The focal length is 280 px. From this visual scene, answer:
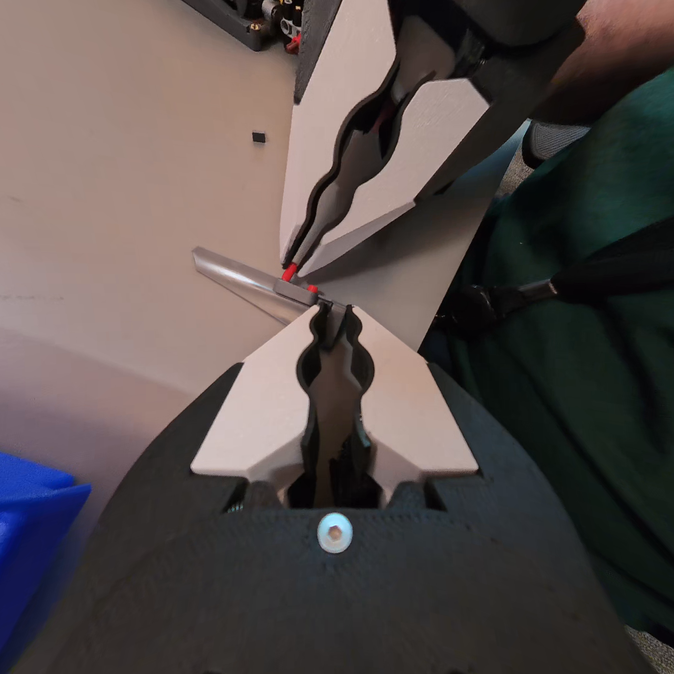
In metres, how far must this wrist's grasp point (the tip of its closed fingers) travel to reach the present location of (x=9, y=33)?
0.260

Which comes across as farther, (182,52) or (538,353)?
(182,52)

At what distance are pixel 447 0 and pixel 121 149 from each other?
0.574 feet

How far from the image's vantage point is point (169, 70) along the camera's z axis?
0.609ft

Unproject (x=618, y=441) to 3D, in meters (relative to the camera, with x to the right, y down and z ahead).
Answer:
(0.121, 0.045, 0.122)

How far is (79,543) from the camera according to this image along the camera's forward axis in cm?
10.9

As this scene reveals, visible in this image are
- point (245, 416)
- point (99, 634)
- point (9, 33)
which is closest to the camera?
point (99, 634)

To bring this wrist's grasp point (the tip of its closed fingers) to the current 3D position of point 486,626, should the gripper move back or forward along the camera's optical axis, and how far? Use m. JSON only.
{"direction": "back", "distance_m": 0.112}

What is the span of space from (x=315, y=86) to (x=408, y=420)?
124 mm

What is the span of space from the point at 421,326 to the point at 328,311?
0.191ft

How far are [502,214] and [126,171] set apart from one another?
0.237m

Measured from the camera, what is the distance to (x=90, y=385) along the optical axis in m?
0.126

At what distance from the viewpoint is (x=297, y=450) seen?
0.224 feet

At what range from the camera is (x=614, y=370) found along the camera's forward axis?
123 millimetres

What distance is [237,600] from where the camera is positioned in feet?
0.137

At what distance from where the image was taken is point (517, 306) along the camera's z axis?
15.1 cm

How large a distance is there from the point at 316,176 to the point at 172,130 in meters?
0.122

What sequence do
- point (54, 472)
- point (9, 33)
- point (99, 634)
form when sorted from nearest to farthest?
point (99, 634), point (54, 472), point (9, 33)

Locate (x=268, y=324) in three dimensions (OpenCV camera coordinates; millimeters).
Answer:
(-36, -6, 149)

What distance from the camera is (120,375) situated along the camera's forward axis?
0.424 ft

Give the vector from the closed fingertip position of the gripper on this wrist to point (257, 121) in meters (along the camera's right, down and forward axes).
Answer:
(-0.053, -0.127, 0.035)

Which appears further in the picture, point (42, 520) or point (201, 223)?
point (201, 223)

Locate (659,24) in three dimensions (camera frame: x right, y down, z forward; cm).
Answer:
(17.1, -16.6, 15.0)

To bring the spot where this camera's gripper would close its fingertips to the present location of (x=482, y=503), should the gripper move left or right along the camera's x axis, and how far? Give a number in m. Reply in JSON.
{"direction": "right", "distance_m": 0.029}

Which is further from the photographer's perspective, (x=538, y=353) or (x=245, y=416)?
(x=538, y=353)

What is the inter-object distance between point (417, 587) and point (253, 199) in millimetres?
186

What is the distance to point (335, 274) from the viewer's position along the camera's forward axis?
0.165 metres
